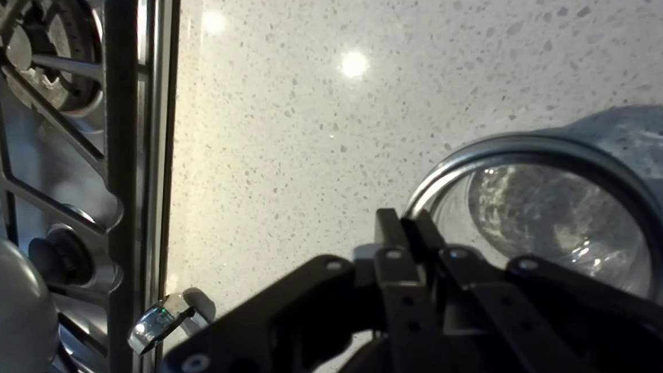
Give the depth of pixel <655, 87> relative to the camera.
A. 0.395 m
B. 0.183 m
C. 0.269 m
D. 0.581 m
B.

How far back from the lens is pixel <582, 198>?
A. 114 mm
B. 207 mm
B.

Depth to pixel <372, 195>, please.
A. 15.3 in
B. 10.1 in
B.

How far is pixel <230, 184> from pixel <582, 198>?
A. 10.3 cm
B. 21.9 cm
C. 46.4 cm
B.

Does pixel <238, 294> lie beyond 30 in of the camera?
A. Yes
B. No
B.

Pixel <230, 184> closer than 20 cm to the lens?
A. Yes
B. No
B.

